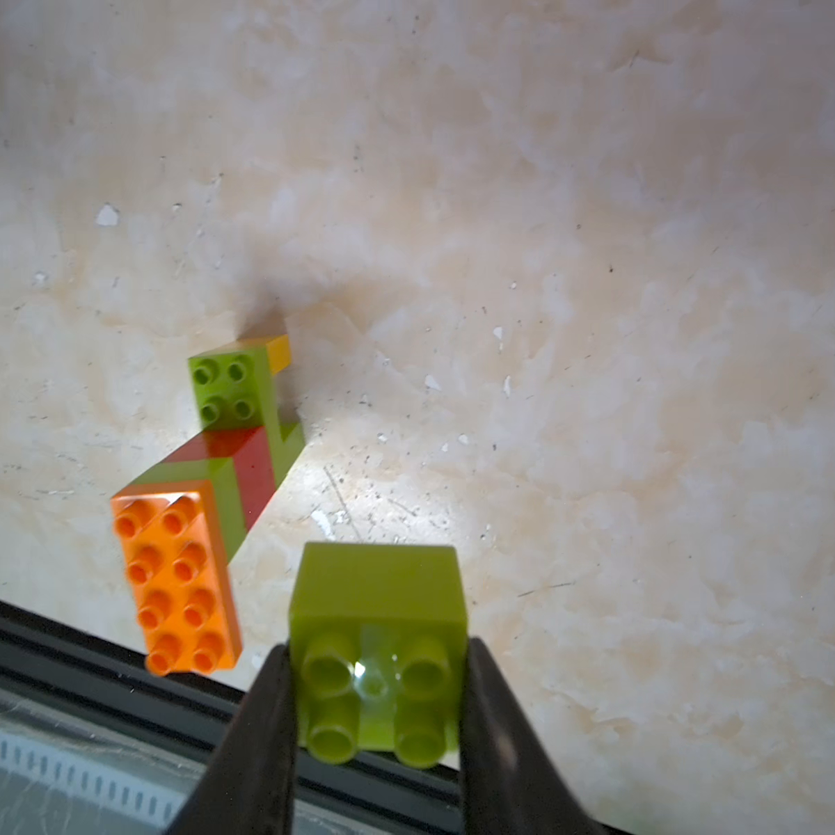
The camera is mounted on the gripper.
Operator: What gripper opening do I need for the loose lime four-stud brick? Answer in centimeters. Reply in plain English.
Robot: The loose lime four-stud brick: about 3.1 cm.
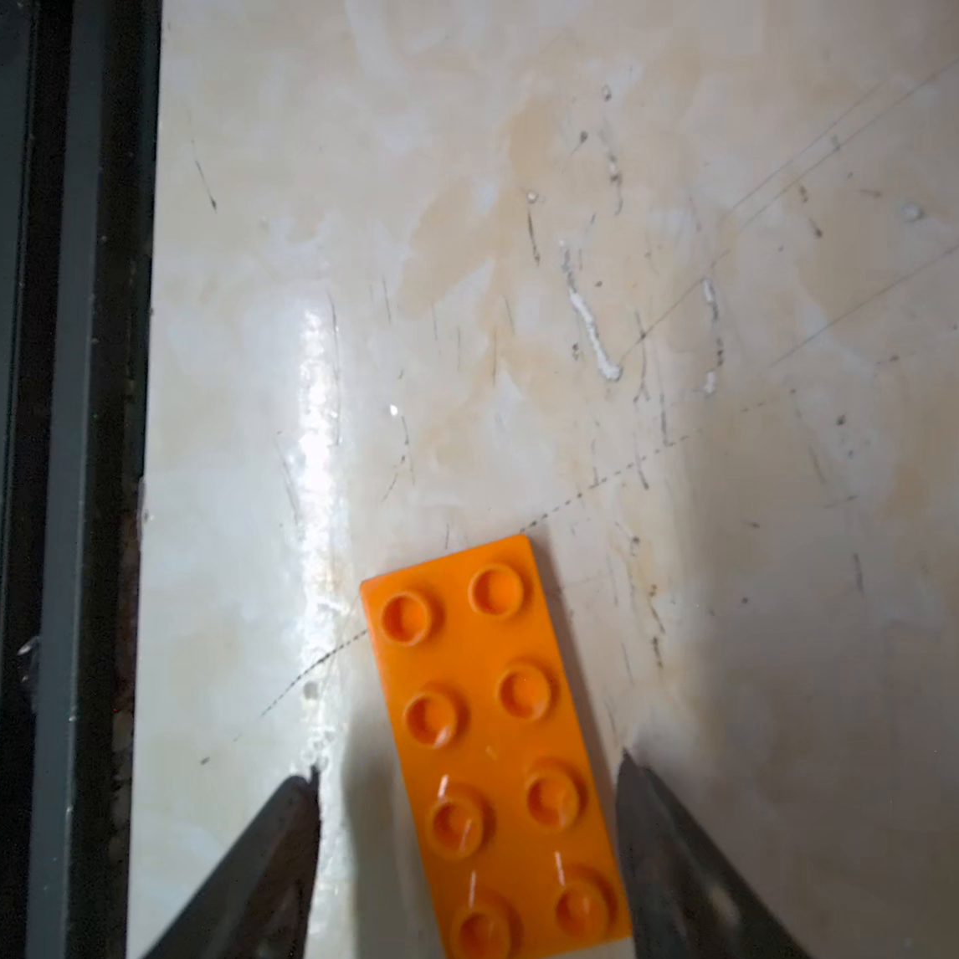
Operator: What gripper opening do I need for the orange brick? Answer in centimeters. Reply in plain English.
Robot: The orange brick: about 3.1 cm.
